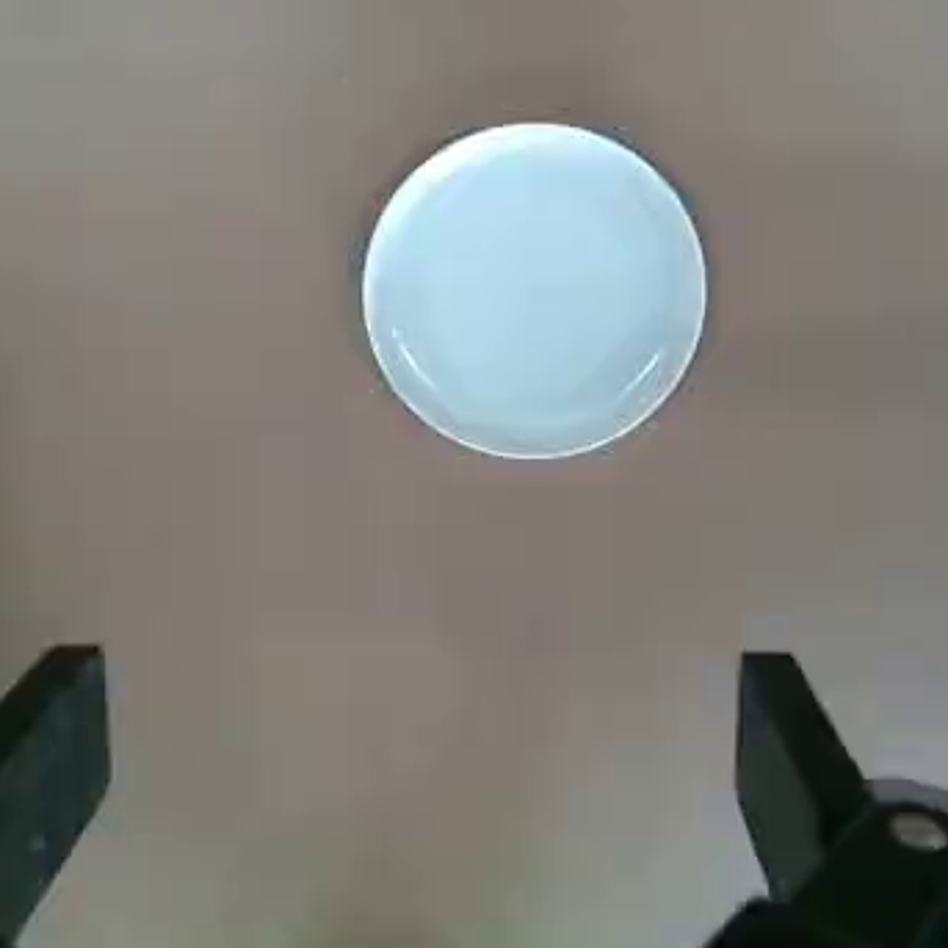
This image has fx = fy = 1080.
Input: sideways move needed to align with the plate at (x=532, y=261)? In metres, please. Leave out the unit. Count right as positive.
Output: 0.026
Input: How far to go forward till I'm level with the plate? In metres, please. Leave out the unit.
Output: 0.445
Input: Up or down, and how much, to bring the fingers in line with the plate in the wrist camera picture? In metres, please. Leave out the unit. Use signs: + is up.
Output: 0.027
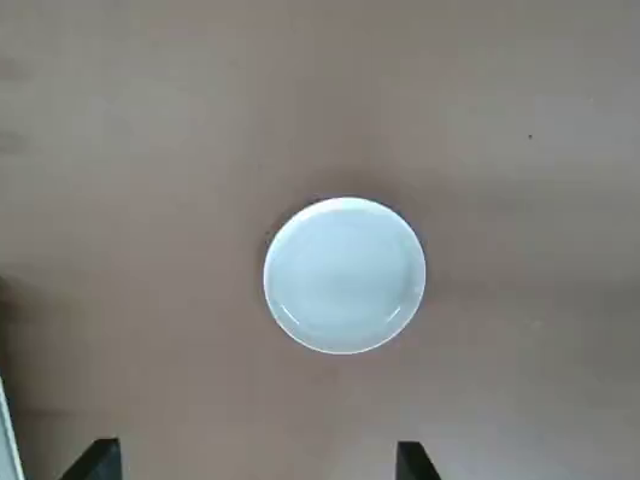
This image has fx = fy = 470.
Input: sideways move needed to align with the plate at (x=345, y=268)? In metres, please. Leave out the unit. Use signs: + is right.
Output: 0.070
Input: How far to go forward till I'm level with the plate? In metres, please. Leave out the unit.
Output: 0.402
Input: Up or down, and how much, to bring the fingers in line with the plate in the wrist camera picture? In metres, please. Leave out the unit. Count up as positive.
Output: 0.033
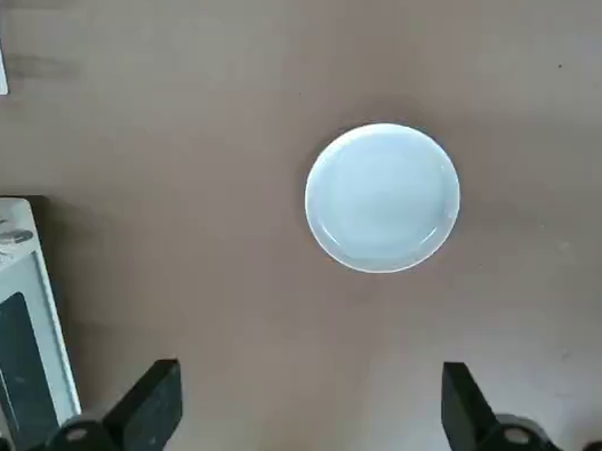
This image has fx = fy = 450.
Input: sideways move needed to align with the plate at (x=383, y=186)? In metres, please. Leave out the unit. Use signs: + is right.
Output: 0.057
Input: How far to go forward till I'm level with the plate at (x=383, y=186)? In metres, please. Leave out the unit.
Output: 0.397
Input: Up or down, and how much, to bring the fingers in line with the plate at (x=383, y=186) in the wrist camera picture? In metres, please. Leave out the unit. Use signs: + is up.
Output: 0.047
